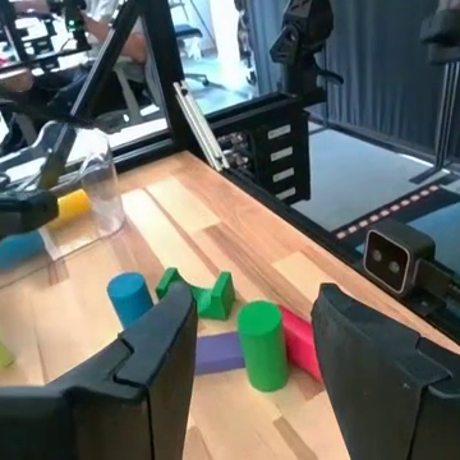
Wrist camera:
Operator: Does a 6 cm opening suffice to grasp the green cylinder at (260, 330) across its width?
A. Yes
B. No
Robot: A
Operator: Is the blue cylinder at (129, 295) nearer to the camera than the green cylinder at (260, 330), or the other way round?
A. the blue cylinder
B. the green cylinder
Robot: B
